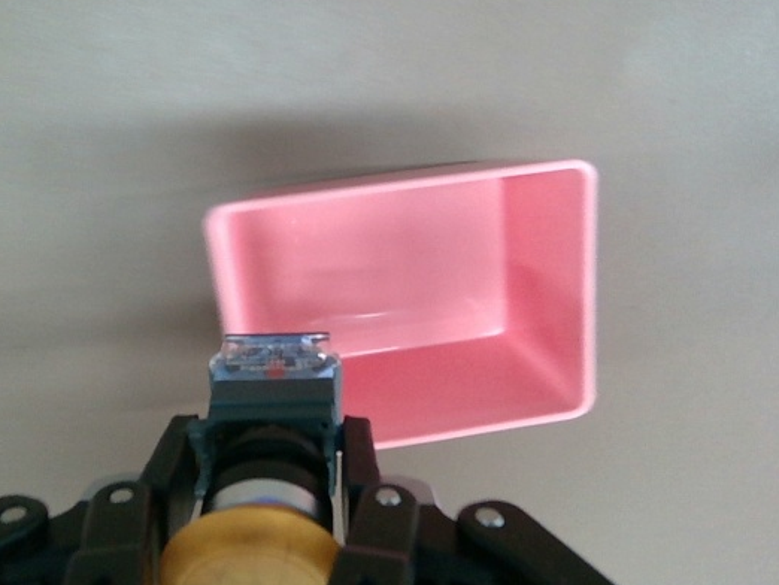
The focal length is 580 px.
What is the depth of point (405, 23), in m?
0.267
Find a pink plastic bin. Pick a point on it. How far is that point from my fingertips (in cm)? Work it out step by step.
Where the fingertips would meet: at (273, 452), depth ≈ 16.4 cm
Pink plastic bin: at (448, 276), depth ≈ 29.6 cm
Forward = object depth - fingertip depth = 29.6 - 16.4 = 13.2 cm
Right of the fingertips ≈ 8.1 cm
Down from the fingertips ≈ -4.2 cm
Straight-line distance = √(forward² + right² + down²) = √(13.2² + 8.1² + (-4.2)²) = 16.0 cm
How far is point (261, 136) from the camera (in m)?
0.273
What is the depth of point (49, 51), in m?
0.256
